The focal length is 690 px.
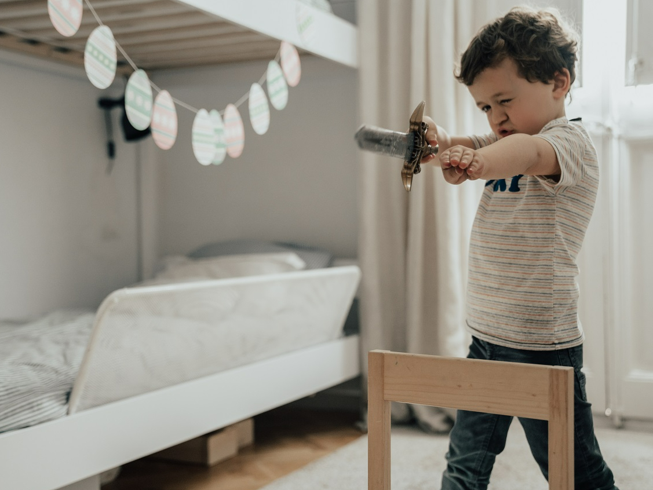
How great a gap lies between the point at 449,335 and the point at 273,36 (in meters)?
1.06

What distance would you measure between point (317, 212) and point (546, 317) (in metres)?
1.67

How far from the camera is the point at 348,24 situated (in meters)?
2.29

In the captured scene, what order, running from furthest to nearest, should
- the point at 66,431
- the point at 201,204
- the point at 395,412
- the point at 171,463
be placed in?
the point at 201,204, the point at 395,412, the point at 171,463, the point at 66,431

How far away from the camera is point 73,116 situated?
8.09ft

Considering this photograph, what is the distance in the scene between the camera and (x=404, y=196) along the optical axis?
92.7 inches

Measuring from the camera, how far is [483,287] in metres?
1.10

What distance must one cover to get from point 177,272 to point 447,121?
0.99 meters

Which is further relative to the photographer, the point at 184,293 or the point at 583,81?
the point at 583,81

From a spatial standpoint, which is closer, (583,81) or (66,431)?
(66,431)

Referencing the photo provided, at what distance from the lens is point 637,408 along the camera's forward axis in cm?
218

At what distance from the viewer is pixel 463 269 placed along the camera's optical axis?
225 centimetres

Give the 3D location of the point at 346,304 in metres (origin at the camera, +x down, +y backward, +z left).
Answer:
(0.19, -2.18, -0.06)

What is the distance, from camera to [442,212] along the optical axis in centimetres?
220

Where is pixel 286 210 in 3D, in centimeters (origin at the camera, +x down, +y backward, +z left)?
(-13, -269, 16)

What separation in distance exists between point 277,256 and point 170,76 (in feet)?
3.32

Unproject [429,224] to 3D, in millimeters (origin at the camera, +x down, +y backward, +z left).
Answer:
(-68, -2297, -343)

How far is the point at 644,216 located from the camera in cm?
219

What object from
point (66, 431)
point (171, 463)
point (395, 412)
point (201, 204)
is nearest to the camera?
point (66, 431)

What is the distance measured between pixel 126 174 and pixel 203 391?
1.35 metres

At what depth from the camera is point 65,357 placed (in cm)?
152

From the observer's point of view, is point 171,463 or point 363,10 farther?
point 363,10

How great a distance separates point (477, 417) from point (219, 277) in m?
1.23
